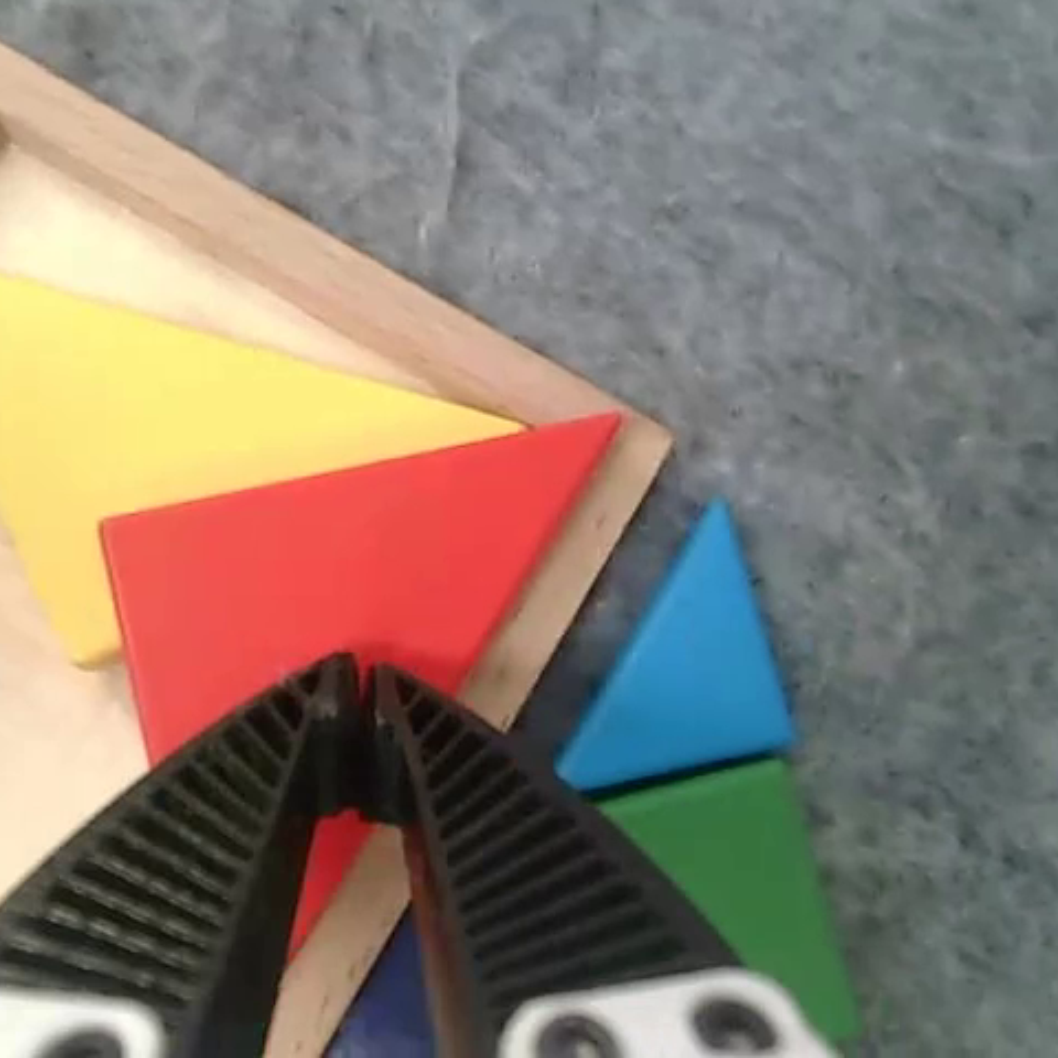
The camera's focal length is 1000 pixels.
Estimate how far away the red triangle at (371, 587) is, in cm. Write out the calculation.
Physical size ~ 5.7 cm
Opposite edges: (125, 640), (541, 552)
Size in the image = sqrt((541 - 125)**2 + (640 - 552)**2) = 425 px
Distance = focal length * physical size / size in the image = 1000 * 5.7 / 425 = 13.4 cm
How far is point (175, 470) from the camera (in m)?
0.143
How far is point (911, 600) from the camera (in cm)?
14.7
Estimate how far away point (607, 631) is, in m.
0.146
